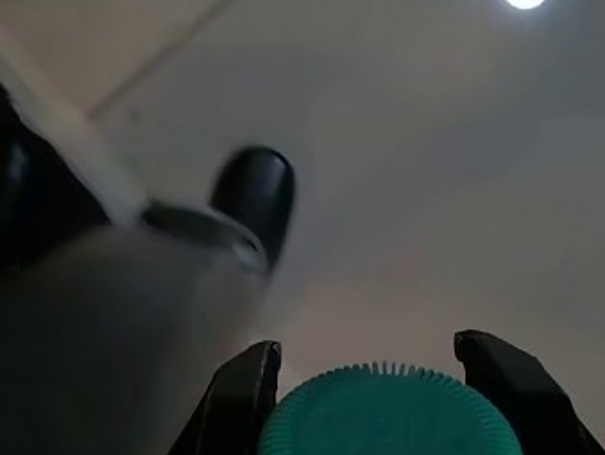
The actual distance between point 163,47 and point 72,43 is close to 76 mm.
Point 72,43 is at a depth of 607 mm.
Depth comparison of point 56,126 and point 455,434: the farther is point 56,126.
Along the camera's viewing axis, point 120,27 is 605 mm out.
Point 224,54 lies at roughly 607 mm from the camera.
